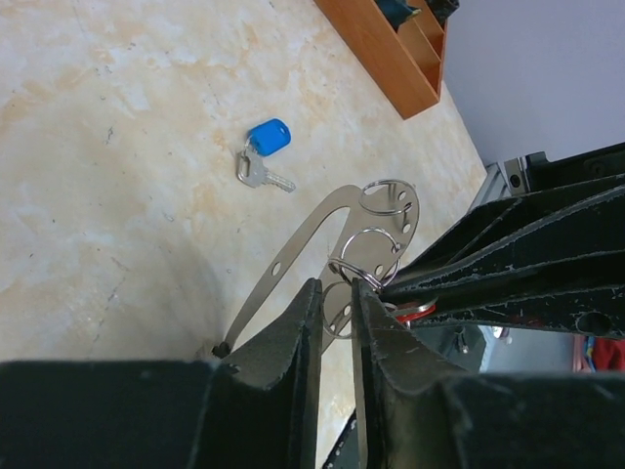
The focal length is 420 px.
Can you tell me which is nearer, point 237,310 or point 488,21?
point 237,310

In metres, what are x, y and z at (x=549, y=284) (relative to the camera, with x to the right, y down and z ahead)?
(0.079, 0.017, 0.136)

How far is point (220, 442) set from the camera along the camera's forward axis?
0.038 metres

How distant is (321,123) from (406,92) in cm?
15.9

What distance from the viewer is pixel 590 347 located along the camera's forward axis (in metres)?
0.723

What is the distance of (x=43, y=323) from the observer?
0.588 feet

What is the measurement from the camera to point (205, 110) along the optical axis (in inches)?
11.01

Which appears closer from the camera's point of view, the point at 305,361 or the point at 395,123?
the point at 305,361

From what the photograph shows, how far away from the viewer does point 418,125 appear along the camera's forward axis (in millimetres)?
538

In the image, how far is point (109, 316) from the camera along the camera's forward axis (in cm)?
19.9

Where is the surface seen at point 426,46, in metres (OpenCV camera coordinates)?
(0.143, -0.235, 0.518)

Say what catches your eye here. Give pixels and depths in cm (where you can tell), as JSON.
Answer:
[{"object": "keyring", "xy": [307, 239]}, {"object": "blue-headed key", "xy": [263, 147], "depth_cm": 30.1}]

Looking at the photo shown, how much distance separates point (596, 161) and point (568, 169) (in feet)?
0.050

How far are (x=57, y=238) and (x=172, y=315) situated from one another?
0.064 meters

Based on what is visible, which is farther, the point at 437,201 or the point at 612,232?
the point at 437,201

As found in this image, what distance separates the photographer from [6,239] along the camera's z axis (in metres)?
0.179

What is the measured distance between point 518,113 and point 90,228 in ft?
2.307

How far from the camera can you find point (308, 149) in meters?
0.350
